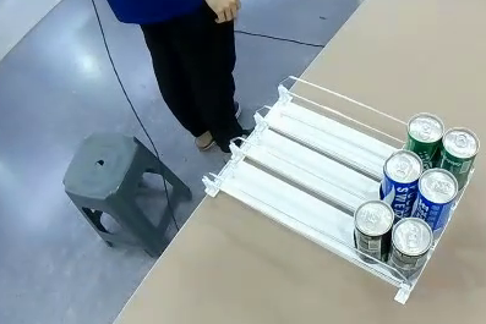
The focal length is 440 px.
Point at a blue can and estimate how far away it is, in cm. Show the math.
Pixel: (404, 164)
Edges: (381, 182), (418, 188)
Apparent size = sqrt((418 - 381)^2 + (188 - 182)^2) = 37 px
Physical size: about 4.8 cm
Depth = focal length * physical size / apparent size = 440 * 4.8 / 37 = 57.1 cm
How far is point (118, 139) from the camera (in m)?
1.460
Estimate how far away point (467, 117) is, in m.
0.755
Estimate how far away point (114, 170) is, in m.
1.405
